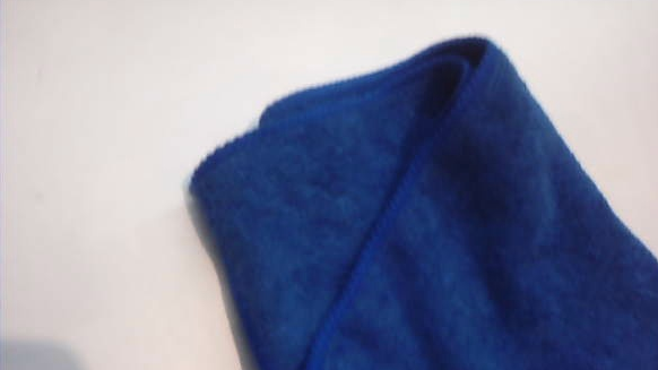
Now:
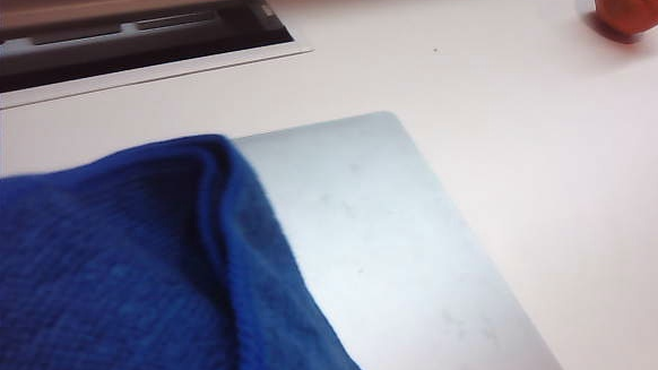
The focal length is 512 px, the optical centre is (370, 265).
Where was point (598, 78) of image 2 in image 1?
out of view
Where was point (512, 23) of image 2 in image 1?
out of view
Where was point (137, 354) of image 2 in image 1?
moved
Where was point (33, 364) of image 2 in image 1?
moved
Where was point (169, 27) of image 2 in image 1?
out of view
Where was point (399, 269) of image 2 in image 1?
out of view
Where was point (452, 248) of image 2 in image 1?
out of view
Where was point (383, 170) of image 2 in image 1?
out of view
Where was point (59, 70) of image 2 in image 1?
out of view
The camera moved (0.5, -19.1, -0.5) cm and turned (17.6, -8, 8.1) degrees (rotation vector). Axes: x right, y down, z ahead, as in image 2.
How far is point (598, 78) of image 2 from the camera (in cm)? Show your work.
Same point in image 1: out of view, so can't triangulate
Depth ≈ 49.8 cm
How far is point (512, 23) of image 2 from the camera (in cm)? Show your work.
Same point in image 1: out of view, so can't triangulate
Depth ≈ 52.1 cm
